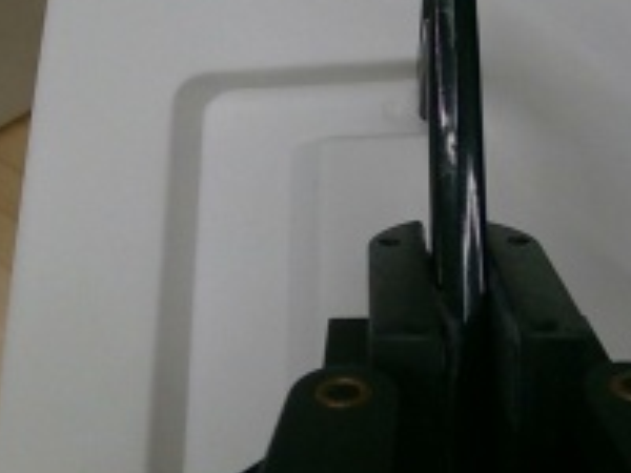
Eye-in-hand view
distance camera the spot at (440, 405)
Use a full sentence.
From where the picture was taken, the spot at (440, 405) is about 7.4 cm away.
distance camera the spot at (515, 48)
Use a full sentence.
From where the picture was taken, the spot at (515, 48) is about 13.1 cm away.
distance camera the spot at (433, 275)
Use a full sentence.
From where the picture was taken, the spot at (433, 275) is about 8.9 cm away.
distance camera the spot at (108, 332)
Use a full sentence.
From where the picture was taken, the spot at (108, 332) is about 13.5 cm away.
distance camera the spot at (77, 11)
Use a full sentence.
From where the picture was taken, the spot at (77, 11) is about 15.7 cm away.
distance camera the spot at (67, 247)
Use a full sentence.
From where the picture was taken, the spot at (67, 247) is about 14.2 cm away.
